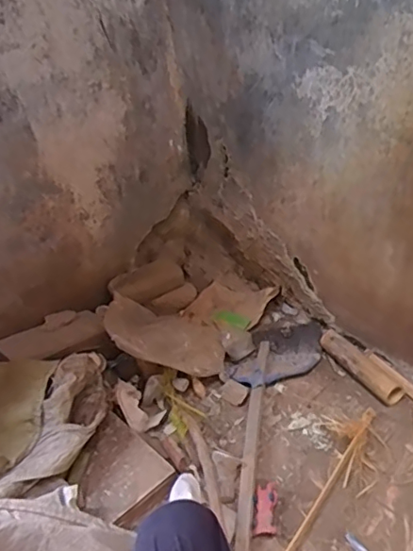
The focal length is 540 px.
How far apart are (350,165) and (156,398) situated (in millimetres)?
708

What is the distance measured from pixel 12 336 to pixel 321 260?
80.7 cm

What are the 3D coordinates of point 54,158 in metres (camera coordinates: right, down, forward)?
(-0.358, -0.277, 1.312)

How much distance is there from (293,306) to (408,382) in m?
0.387

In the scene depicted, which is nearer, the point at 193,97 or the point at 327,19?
the point at 327,19

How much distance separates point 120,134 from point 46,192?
0.234 meters

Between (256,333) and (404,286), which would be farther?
(256,333)

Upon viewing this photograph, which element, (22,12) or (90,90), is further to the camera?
(90,90)

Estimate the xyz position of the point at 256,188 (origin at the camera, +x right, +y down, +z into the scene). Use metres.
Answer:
(0.132, -0.228, 1.415)

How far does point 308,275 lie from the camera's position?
1419 millimetres

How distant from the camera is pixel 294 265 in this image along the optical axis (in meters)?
1.433

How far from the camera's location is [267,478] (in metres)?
1.130

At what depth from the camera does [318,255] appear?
135.3 cm

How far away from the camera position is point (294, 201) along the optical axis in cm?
132.5

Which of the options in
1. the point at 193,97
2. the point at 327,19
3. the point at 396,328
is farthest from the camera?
the point at 193,97

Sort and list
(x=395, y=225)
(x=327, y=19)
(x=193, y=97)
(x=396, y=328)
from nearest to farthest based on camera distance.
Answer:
(x=327, y=19)
(x=395, y=225)
(x=396, y=328)
(x=193, y=97)

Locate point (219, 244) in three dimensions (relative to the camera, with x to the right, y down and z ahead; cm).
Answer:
(4.3, -9.6, 171.0)

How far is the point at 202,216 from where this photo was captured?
65.22 inches

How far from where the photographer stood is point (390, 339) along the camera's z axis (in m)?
1.312

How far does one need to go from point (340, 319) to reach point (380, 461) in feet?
1.272

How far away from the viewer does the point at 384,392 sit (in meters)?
1.244

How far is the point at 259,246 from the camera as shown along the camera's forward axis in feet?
4.936

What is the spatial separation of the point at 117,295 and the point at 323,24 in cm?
81.1
